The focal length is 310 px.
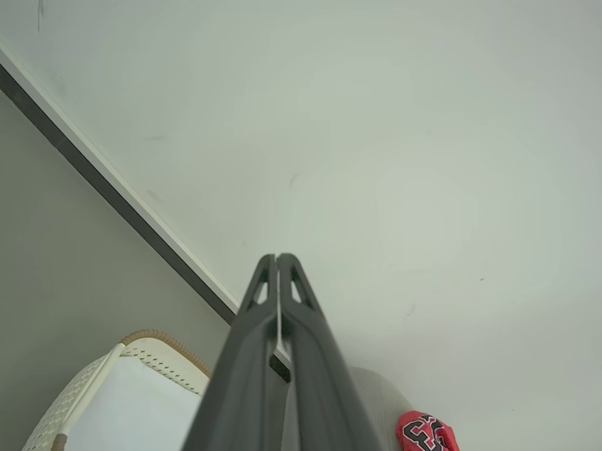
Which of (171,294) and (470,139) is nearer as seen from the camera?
(470,139)

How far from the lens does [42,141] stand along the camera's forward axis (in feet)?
1.773

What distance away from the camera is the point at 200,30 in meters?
0.466

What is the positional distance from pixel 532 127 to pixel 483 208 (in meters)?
0.153

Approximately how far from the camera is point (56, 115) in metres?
0.525

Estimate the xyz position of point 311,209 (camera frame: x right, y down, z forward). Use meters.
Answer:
(0.020, -0.031, 0.615)

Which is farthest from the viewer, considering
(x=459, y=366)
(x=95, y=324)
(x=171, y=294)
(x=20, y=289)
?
(x=459, y=366)

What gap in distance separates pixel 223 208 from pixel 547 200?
606 mm

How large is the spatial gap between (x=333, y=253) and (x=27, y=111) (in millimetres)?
665

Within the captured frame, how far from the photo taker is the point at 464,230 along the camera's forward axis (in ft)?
2.048

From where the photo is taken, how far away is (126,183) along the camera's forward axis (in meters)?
0.600

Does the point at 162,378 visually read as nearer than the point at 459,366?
Yes

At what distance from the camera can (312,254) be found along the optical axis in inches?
26.37

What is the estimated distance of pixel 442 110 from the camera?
1.697ft

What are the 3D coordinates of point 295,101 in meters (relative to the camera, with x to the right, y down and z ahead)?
(-0.010, -0.206, 0.515)

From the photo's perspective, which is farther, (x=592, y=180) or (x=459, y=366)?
(x=459, y=366)

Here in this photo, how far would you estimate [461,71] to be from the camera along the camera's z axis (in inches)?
19.21

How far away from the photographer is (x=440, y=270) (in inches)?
26.57

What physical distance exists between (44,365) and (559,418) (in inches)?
51.23

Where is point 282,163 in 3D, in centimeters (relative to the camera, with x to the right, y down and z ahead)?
(-3.5, -11.4, 57.0)

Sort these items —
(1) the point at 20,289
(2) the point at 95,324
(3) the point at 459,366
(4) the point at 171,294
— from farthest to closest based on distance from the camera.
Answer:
1. (3) the point at 459,366
2. (4) the point at 171,294
3. (2) the point at 95,324
4. (1) the point at 20,289

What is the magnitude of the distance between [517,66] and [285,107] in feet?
1.160

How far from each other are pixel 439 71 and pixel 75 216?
0.677 metres
